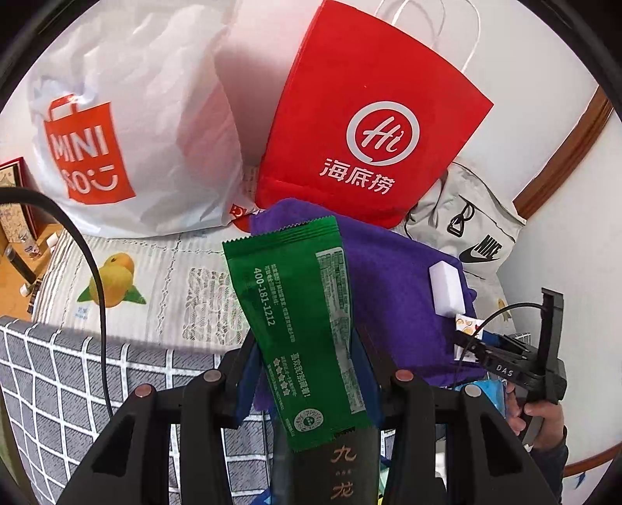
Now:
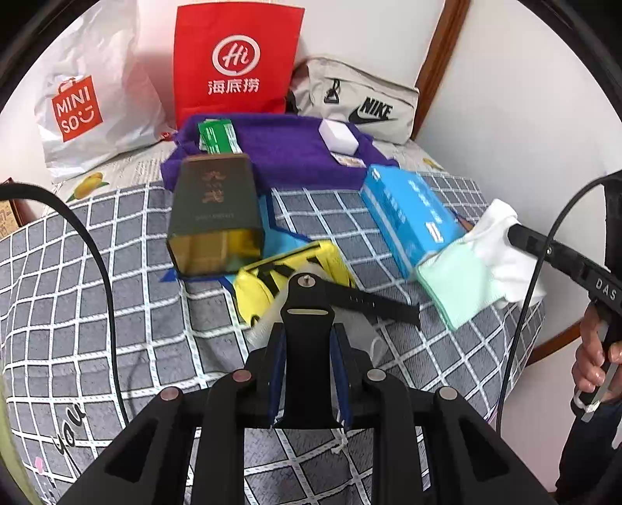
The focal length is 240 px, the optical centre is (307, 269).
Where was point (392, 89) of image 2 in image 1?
[507, 221]
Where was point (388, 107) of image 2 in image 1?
[498, 247]
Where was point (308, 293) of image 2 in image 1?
out of view
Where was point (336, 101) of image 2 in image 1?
[459, 234]
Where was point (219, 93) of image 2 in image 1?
[335, 179]
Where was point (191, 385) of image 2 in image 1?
out of view
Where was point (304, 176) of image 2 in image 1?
hidden
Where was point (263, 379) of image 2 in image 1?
on the gripper
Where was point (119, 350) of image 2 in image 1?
out of view
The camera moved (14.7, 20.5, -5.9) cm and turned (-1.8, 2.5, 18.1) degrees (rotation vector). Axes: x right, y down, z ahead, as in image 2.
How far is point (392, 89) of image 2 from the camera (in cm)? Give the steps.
In image 1: (507, 221)
Lens distortion: too large to triangulate
Estimated depth ~ 43.0 cm
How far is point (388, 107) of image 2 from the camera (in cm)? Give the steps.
In image 1: (498, 247)
Lens distortion: too large to triangulate
Estimated depth ~ 43.9 cm
